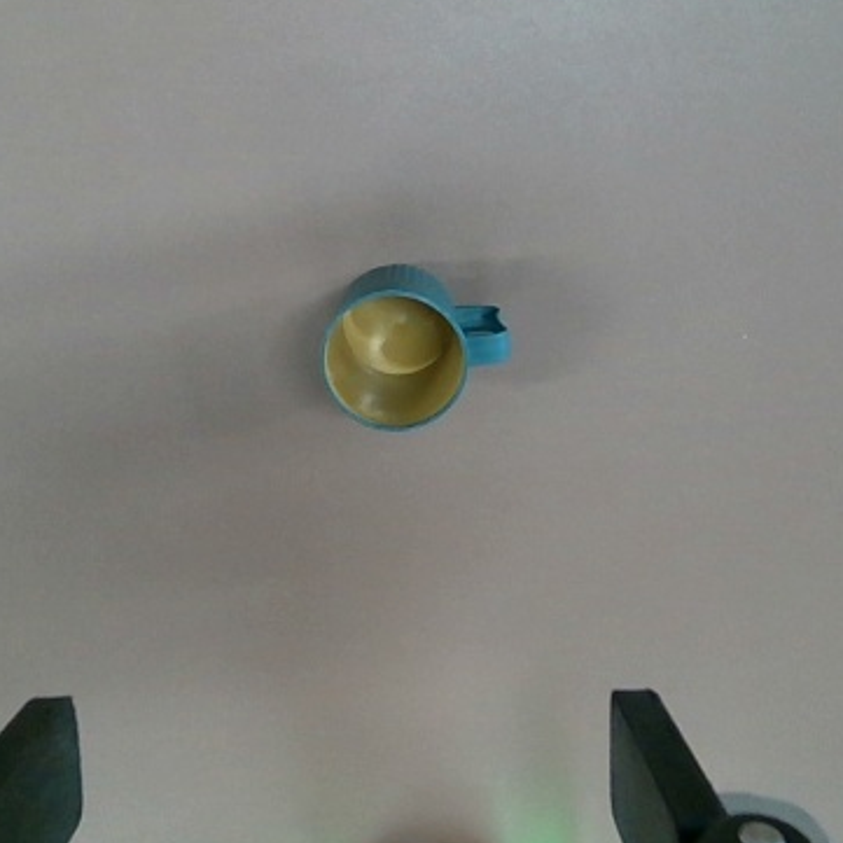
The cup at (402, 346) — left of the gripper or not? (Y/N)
N.

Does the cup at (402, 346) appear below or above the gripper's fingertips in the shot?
Above.

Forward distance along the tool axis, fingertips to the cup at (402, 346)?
Approx. 43.5 cm.

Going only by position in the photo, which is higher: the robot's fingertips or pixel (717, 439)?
Pixel (717, 439).

